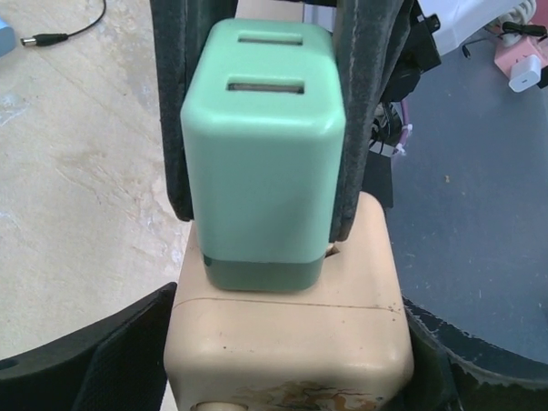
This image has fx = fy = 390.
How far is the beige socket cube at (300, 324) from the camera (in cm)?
9.0
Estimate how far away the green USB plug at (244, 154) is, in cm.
6.3
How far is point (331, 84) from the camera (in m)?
0.066
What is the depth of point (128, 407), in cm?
9.8
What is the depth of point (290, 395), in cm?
9.1
